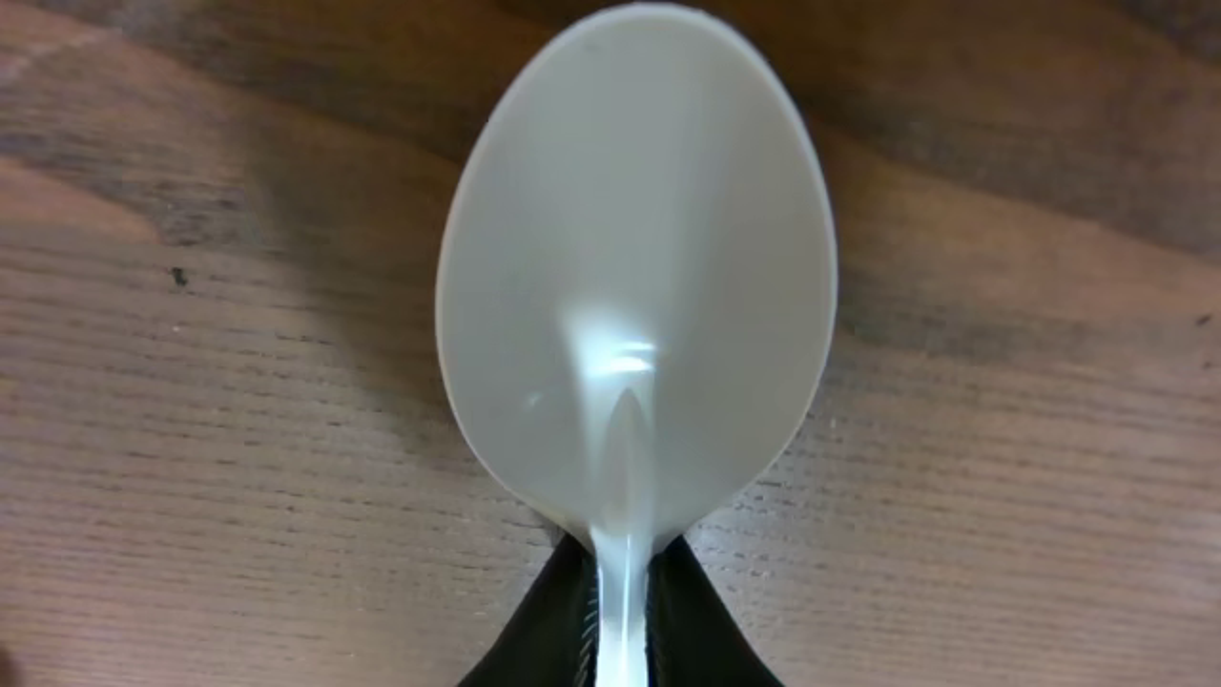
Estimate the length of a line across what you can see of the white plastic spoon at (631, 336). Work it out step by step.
Physical span ≈ 4.8 cm
Endpoints: (447, 227), (792, 431)
Apparent span = sqrt((792 - 447)^2 + (431 - 227)^2) = 401 px
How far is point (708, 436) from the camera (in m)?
0.078
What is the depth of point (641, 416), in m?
0.076
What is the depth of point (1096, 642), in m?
0.113
